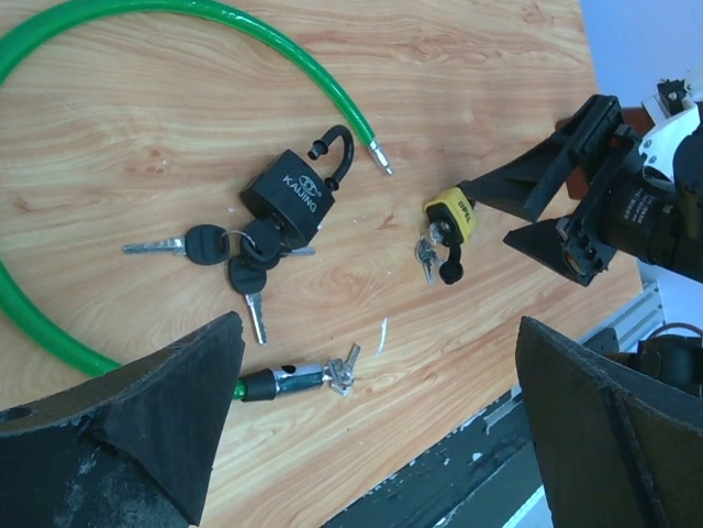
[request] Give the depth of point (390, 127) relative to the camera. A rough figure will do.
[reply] Somewhere near 17 in.
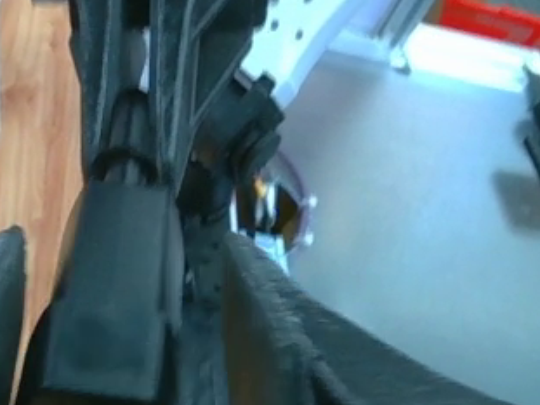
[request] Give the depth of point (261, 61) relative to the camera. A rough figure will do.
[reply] Somewhere near 20 in.
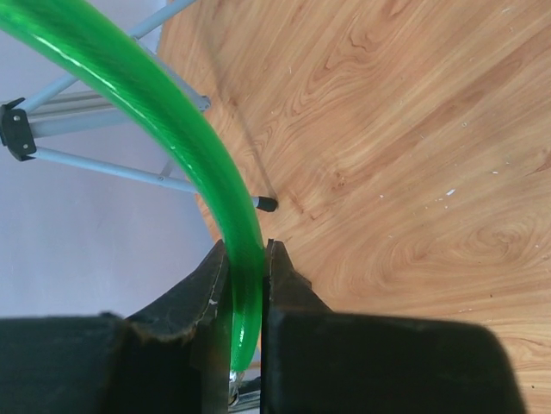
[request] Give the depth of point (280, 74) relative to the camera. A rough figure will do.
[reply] Somewhere near 17 in.
